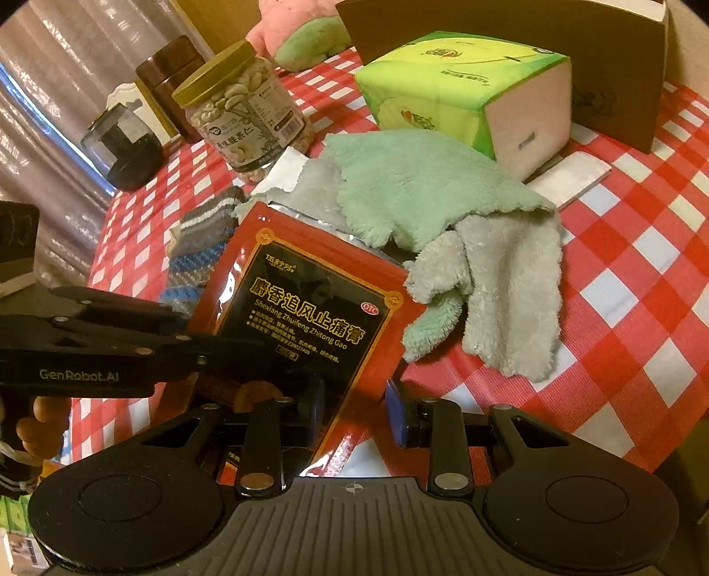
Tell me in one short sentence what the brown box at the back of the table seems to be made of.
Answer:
It seems to be made of cardboard.
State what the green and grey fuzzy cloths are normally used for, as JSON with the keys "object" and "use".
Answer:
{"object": "fuzzy cloths", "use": "wiping and cleaning surfaces"}
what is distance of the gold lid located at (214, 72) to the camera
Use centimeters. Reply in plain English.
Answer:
21.4 centimeters from the camera.
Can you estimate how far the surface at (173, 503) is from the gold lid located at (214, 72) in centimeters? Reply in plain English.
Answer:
approx 30.4 centimeters
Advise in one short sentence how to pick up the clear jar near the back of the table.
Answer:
Grip it firmly around its body rather than by the lid, and keep it upright.
